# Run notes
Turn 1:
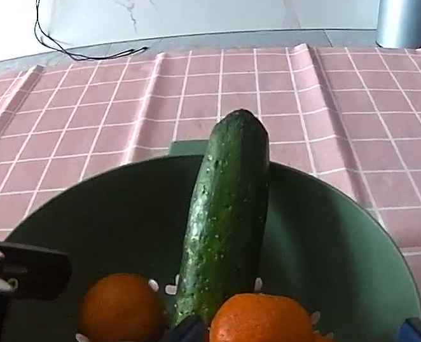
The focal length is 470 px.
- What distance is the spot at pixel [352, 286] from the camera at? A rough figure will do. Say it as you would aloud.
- Twenty-two centimetres.
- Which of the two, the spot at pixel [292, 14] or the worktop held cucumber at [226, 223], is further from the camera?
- The spot at pixel [292, 14].
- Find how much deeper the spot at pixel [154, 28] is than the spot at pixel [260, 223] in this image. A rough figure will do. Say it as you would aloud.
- One hundred forty-six centimetres.
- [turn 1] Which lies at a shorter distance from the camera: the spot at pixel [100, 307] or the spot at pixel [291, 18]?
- The spot at pixel [100, 307].
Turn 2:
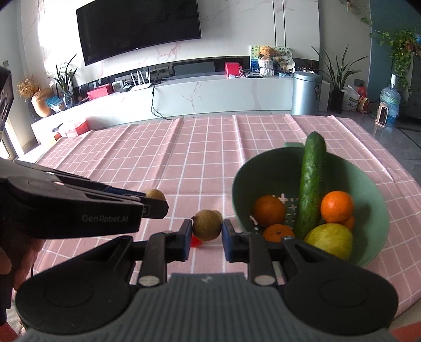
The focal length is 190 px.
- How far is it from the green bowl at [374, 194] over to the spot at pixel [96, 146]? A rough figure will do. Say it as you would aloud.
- Sixty-five centimetres.
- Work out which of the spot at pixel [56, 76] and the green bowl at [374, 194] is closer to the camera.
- The green bowl at [374, 194].
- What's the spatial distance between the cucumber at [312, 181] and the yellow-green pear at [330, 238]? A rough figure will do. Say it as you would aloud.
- Eight centimetres.
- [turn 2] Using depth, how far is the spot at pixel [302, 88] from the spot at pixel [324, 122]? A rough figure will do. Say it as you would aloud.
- One hundred four centimetres.
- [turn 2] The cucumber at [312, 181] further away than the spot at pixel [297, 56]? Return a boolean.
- False
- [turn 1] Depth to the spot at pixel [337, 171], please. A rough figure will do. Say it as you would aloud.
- Thirty-six centimetres.
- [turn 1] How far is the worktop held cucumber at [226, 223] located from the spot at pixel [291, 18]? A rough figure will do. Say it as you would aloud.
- One hundred fifty-eight centimetres.
